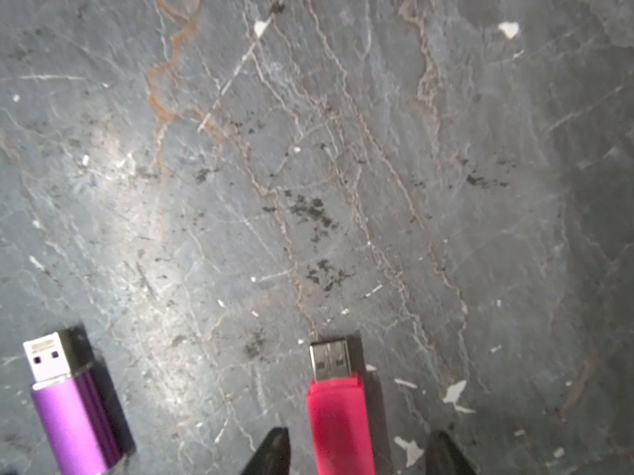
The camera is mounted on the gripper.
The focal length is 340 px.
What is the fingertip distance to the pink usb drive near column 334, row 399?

1.7 cm

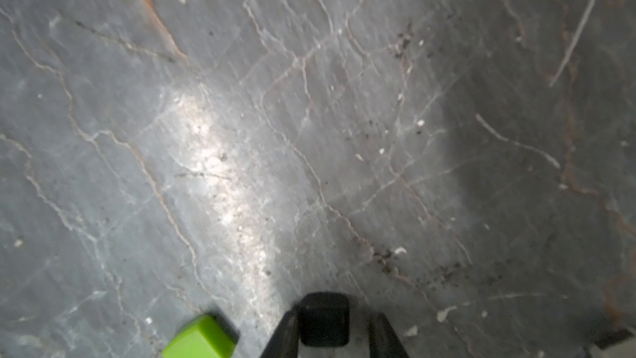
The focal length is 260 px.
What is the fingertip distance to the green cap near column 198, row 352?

5.0 cm

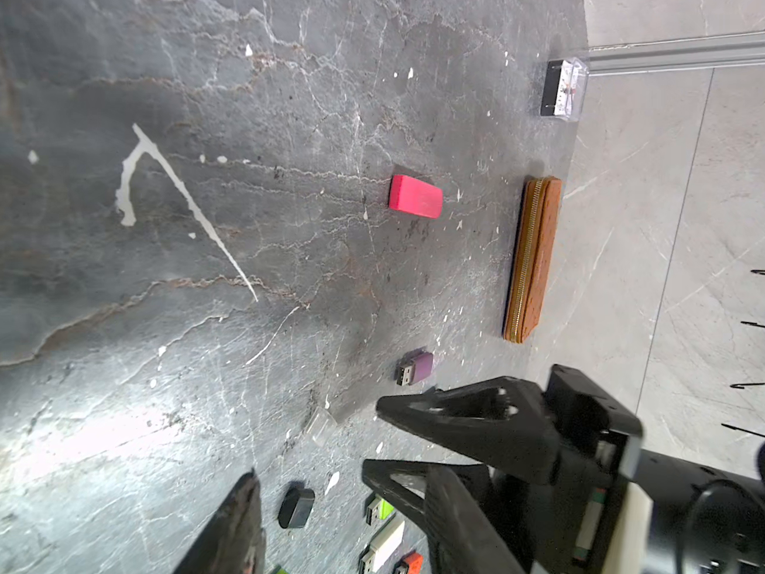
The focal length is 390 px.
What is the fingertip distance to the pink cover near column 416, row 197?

16.4 cm

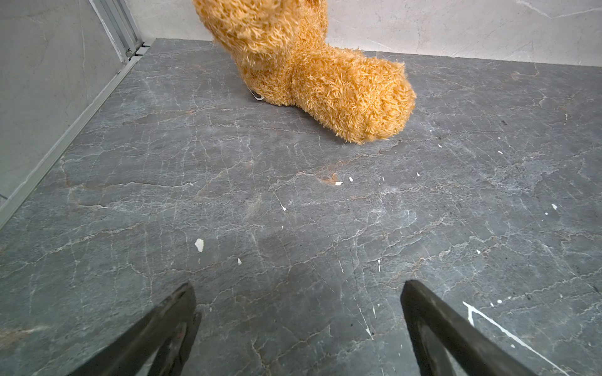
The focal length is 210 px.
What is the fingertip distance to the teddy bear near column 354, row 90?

14.6 cm

